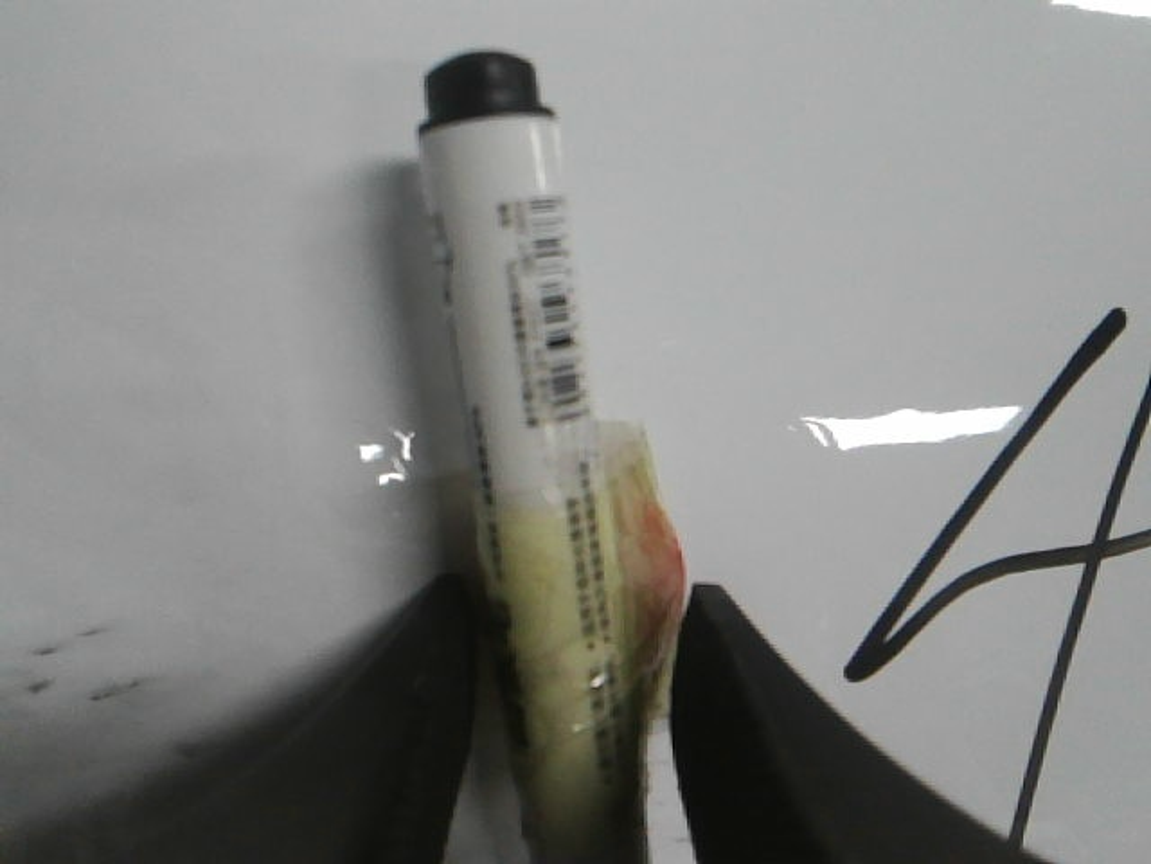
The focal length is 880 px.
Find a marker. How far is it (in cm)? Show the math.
Position in the image: (562, 607)
Opposite edges: (473, 471), (599, 450)
Size in pixels = sqrt((599 - 473)**2 + (471 - 450)**2) = 128 px
Physical size ~ 1.4 cm
Distance from the camera = focal length * physical size / size in pixels = 880 * 1.4 / 128 = 9.6 cm
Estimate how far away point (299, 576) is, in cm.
11.7
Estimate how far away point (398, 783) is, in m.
0.09
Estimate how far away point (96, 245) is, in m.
0.10
